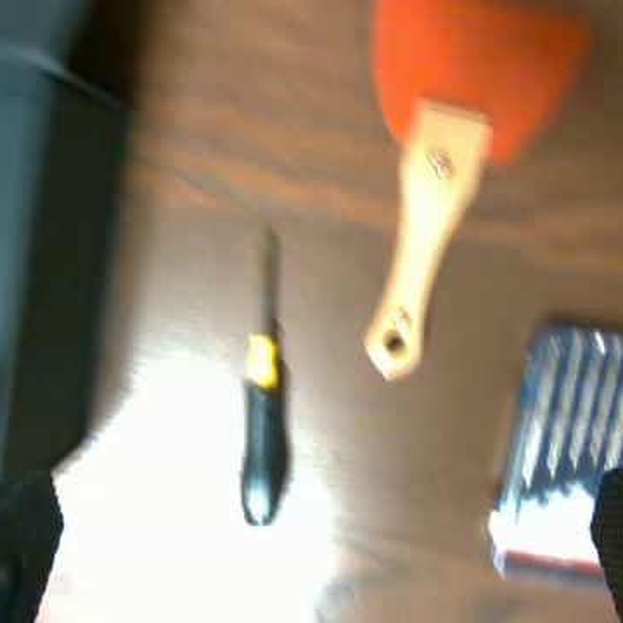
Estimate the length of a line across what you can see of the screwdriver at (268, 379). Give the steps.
Real size ≈ 14.6 cm
Opposite edges: (261, 525), (275, 237)
Size in the image = √((275 - 261)² + (525 - 237)²) = 288 px
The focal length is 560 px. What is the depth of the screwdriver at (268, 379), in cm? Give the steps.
Distance = focal length · real size / size in the image = 560 · 14.6 / 288 = 28.4 cm
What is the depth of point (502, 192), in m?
0.273
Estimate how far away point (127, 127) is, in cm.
27.8
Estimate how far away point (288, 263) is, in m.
0.285
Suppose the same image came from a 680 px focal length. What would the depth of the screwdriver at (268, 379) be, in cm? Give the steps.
Distance = focal length · real size / size in the image = 680 · 14.6 / 288 = 34.5 cm
